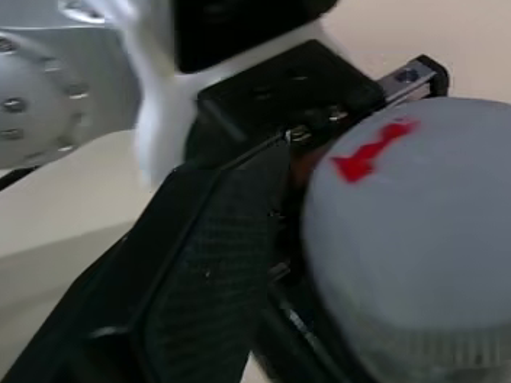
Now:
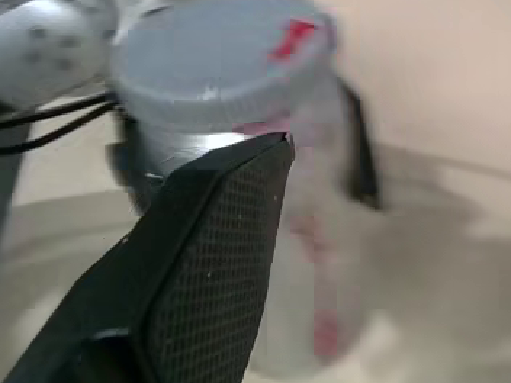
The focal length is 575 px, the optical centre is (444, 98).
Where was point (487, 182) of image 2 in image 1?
out of view
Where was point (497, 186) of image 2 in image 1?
out of view
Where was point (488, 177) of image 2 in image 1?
out of view
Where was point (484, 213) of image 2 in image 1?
out of view
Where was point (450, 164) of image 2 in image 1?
hidden
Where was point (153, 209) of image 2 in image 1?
on the gripper
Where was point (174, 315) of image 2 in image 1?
on the gripper
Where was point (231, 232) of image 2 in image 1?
on the gripper
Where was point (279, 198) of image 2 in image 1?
on the gripper
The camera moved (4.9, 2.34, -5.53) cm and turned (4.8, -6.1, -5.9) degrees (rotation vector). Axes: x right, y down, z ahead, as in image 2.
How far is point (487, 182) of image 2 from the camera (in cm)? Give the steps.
In image 1: out of view, so can't triangulate
Depth ~ 34.6 cm
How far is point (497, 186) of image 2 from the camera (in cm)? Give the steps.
In image 1: out of view, so can't triangulate
Depth ~ 34.4 cm
